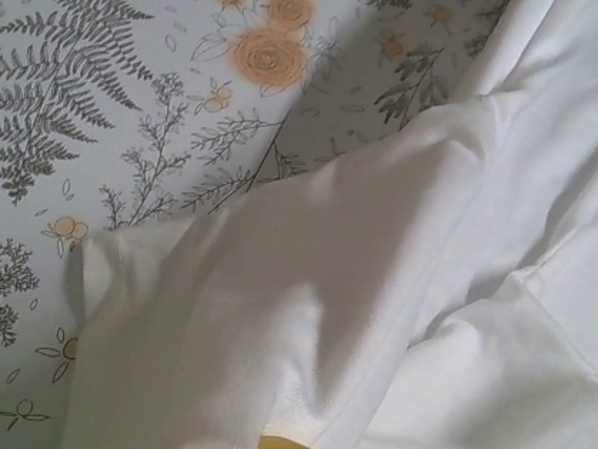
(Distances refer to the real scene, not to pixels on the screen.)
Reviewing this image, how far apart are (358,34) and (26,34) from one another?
195 millimetres

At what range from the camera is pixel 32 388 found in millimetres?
225

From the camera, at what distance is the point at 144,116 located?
29.7 cm

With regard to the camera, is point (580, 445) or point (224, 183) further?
point (224, 183)

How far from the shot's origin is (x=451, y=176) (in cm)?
17.3

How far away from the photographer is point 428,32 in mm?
363

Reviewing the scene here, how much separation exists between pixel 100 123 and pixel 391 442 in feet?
0.697

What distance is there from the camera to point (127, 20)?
324 millimetres

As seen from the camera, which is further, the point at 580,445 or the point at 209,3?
the point at 209,3

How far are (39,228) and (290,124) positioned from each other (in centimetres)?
14.3

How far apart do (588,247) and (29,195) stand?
0.945ft

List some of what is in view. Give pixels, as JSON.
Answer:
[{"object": "off-white t-shirt", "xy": [323, 304]}]

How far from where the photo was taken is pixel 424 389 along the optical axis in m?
0.243

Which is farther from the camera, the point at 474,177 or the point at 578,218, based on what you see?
the point at 578,218

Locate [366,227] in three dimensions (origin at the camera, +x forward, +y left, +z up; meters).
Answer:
(0.172, -0.020, -0.001)

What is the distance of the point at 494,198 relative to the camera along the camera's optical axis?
30.7cm

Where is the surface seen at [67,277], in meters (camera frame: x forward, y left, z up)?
(0.250, 0.108, -0.025)

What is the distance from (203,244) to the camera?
0.780 feet
